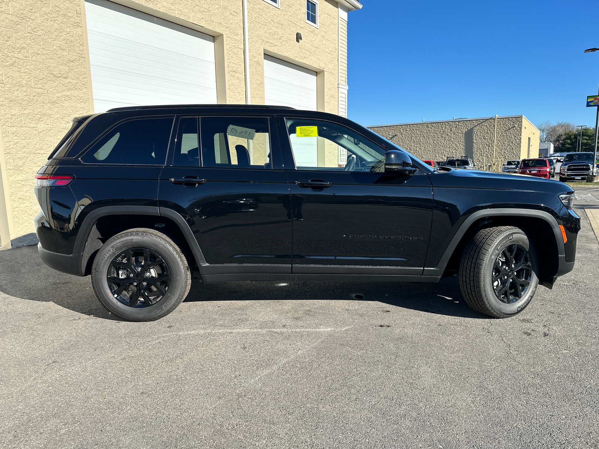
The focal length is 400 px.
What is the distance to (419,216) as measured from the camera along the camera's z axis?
3463mm

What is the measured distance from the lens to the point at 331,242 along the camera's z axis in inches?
139

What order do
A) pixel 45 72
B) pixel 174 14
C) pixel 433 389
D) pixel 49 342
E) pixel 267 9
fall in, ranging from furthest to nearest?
pixel 267 9 → pixel 174 14 → pixel 45 72 → pixel 49 342 → pixel 433 389

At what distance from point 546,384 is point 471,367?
0.45 metres

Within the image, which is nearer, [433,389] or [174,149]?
[433,389]

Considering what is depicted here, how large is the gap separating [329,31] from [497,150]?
117 feet

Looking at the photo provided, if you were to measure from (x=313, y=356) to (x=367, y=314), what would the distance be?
0.97 metres

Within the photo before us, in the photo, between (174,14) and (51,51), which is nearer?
(51,51)

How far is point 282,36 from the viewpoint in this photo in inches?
461

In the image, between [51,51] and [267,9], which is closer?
[51,51]

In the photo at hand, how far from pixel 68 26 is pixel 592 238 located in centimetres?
1031

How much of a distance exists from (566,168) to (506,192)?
2881 centimetres

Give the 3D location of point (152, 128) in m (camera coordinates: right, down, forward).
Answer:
(-1.35, -0.88, 3.66)

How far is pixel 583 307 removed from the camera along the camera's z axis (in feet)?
12.9

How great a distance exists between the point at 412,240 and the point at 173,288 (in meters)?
2.17

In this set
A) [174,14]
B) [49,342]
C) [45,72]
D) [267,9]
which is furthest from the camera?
[267,9]

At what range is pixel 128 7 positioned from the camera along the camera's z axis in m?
8.18

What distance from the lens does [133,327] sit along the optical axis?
3.54m

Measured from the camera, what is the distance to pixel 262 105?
3602 millimetres

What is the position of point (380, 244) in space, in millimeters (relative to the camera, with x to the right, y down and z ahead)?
(720, 174, 3531)

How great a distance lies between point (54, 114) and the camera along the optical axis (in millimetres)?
7066

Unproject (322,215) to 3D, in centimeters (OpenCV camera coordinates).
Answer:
(20, -8, 347)

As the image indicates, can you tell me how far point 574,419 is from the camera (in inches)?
88.0
